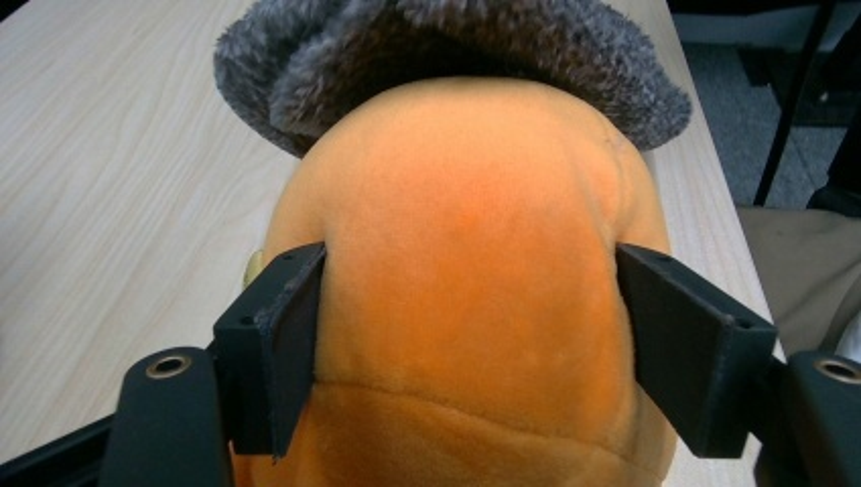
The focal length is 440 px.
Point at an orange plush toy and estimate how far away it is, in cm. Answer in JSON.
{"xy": [470, 189], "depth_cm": 8.5}
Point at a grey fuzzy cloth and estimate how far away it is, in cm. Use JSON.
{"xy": [311, 55], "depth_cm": 11.6}
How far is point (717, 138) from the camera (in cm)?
110.1
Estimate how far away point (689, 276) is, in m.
0.080
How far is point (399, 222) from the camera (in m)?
0.086
